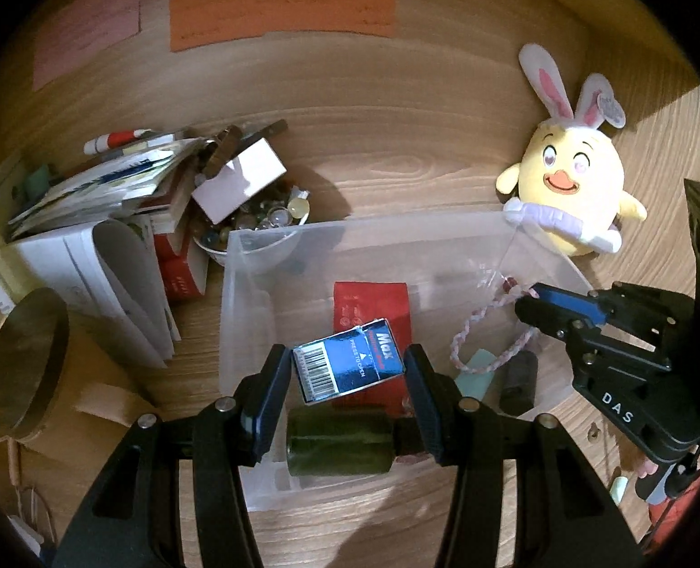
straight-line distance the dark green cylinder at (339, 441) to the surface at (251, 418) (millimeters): 64
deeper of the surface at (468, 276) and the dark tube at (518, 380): surface at (468, 276)
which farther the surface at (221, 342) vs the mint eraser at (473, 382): mint eraser at (473, 382)
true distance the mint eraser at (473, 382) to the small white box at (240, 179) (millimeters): 225
